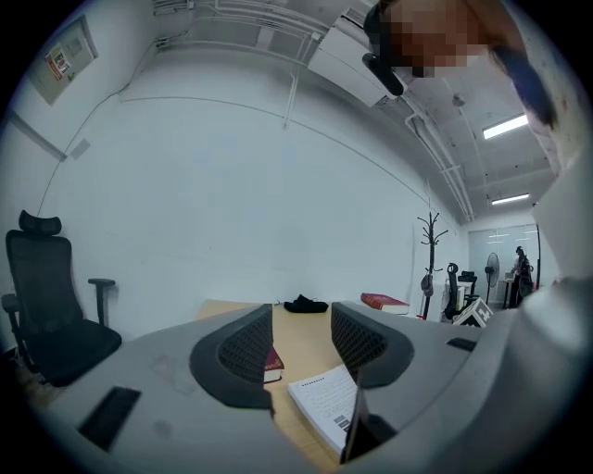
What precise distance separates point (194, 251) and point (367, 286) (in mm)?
1278

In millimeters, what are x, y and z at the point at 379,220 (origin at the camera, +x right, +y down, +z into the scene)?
(765, -142, 1214)

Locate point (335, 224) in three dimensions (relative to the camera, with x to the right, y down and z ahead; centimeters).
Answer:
(27.4, -8.3, 100.4)

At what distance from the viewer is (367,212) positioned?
1.153 meters

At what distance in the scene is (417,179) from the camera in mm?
1739

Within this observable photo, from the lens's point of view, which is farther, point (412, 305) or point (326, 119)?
point (412, 305)

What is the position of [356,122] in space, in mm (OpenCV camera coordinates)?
(658, -1296, 1273)

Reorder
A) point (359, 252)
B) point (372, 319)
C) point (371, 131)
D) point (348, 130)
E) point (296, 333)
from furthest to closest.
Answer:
point (371, 131) > point (348, 130) > point (359, 252) > point (296, 333) > point (372, 319)

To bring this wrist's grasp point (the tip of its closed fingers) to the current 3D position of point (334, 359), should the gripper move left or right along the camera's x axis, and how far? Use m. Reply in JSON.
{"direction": "right", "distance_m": 0.097}

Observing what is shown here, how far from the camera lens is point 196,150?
670 mm

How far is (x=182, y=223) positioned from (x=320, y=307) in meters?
0.901

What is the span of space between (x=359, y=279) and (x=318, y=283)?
1.301 ft

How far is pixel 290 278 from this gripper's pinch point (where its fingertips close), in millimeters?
762

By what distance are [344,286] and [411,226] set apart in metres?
1.299

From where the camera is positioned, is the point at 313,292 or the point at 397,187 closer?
the point at 313,292

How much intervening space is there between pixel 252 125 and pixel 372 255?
1.413 m

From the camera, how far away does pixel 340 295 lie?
0.974 meters

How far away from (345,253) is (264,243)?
0.595 m

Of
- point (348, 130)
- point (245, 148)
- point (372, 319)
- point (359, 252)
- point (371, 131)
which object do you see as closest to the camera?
point (372, 319)

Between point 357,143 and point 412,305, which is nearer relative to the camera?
point 357,143

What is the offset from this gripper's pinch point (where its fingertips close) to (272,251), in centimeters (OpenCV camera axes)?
(-16.0, 3.9, 70.3)

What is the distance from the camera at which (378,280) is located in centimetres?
115.1

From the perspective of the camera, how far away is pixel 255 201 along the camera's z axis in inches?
31.30

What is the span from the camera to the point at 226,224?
723 millimetres

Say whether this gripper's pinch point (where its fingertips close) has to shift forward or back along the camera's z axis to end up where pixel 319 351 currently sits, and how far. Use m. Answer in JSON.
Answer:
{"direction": "forward", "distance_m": 0.259}

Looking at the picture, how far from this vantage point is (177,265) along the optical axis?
0.599m

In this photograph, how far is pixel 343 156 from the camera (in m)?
1.110
